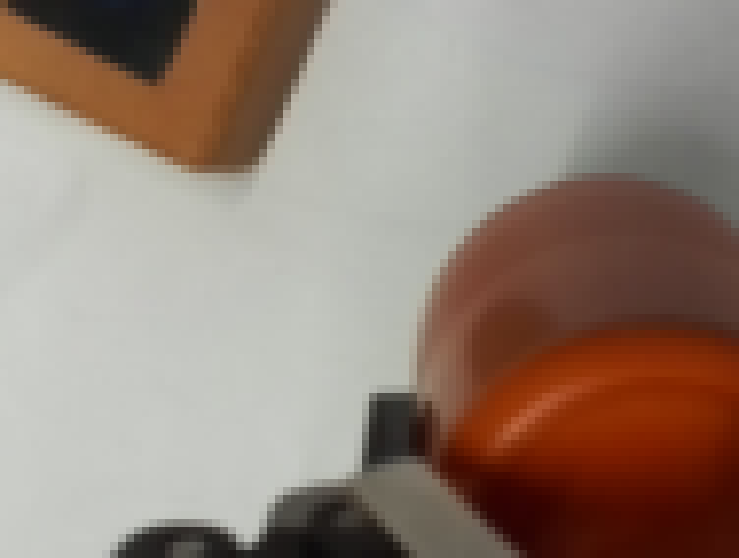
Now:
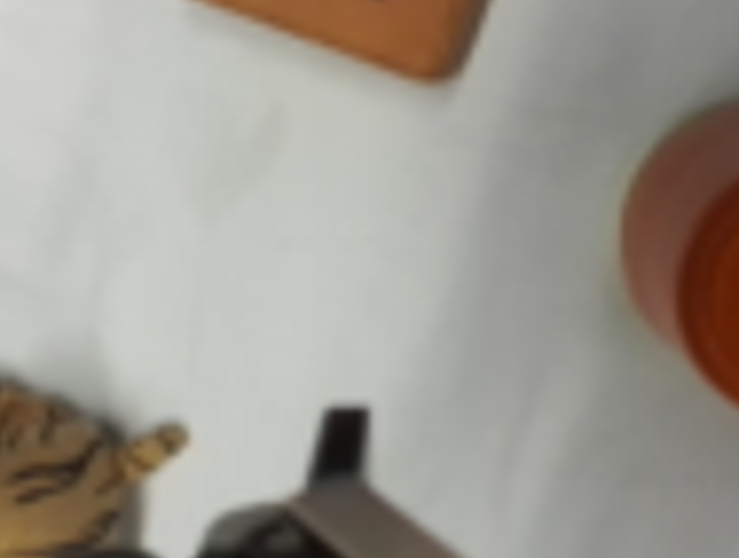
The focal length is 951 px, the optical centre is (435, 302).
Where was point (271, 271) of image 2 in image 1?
[60, 344]
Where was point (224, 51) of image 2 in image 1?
[32, 122]
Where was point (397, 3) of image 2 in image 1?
[169, 92]
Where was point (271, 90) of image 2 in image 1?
[74, 164]
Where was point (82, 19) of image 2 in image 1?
out of view
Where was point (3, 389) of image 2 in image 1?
out of view
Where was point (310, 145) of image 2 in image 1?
[108, 222]
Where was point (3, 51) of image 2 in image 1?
out of view
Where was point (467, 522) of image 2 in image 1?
out of view
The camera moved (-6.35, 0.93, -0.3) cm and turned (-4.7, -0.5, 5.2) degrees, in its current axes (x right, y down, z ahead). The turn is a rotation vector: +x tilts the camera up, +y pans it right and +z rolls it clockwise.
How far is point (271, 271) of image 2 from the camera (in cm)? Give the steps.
Same point in image 1: (60, 344)
Lens distortion: small
Corrected for the turn = (60, 344) rotated by (4.7, 0.5, -5.2) degrees = (72, 299)
Disparity in x = 72 - 271 = -199 px
Pixels from centre = 72 - 435 = -363 px
Depth = (focal length · move right - pixels from centre · move ahead) / disparity = (951 · (-6.35) - (-363) · (-0.3)) / (-199) = (-6038.85 - 108.9) / (-199) = -6147.75 / (-199) = 30.9 cm
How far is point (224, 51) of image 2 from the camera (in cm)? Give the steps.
Same point in image 1: (32, 122)
Lens distortion: small
Corrected for the turn = (32, 122) rotated by (4.7, 0.5, -5.2) degrees = (16, 78)
Disparity in x = 16 - 224 = -208 px
Pixels from centre = 16 - 435 = -419 px
Depth = (focal length · move right - pixels from centre · move ahead) / disparity = (951 · (-6.35) - (-419) · (-0.3)) / (-208) = (-6038.85 - 125.7) / (-208) = -6164.55 / (-208) = 29.6 cm
